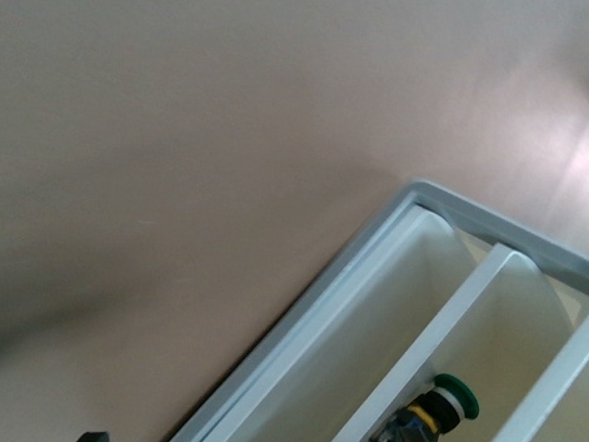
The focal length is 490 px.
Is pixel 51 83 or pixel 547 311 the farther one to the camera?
pixel 547 311

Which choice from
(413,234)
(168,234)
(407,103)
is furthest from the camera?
(413,234)

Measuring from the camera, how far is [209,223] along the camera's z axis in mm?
235

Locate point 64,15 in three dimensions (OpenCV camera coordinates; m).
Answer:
(-0.070, -0.062, 0.150)

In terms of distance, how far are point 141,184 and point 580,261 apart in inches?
10.13

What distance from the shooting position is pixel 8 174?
159 millimetres

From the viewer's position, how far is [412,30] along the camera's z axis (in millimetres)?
275

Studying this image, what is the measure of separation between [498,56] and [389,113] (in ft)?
0.402

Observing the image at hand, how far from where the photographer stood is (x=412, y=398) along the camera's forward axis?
0.298 m

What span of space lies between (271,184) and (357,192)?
0.080 m

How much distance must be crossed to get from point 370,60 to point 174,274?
151mm

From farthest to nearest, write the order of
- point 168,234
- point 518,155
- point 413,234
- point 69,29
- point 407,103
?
point 518,155 → point 413,234 → point 407,103 → point 168,234 → point 69,29

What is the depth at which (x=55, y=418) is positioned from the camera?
22.3 centimetres

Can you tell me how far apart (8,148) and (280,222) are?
14.8cm

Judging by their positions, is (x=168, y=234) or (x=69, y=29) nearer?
(x=69, y=29)

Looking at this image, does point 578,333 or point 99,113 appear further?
point 578,333

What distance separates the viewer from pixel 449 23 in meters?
0.298

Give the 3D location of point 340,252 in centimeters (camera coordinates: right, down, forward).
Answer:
(3.2, 2.2, 33.6)

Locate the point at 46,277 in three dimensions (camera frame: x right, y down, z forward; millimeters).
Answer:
(-97, 22, 186)

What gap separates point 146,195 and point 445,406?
0.731ft

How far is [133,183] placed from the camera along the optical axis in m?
0.195

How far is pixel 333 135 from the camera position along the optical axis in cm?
27.1

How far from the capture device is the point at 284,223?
10.90 inches
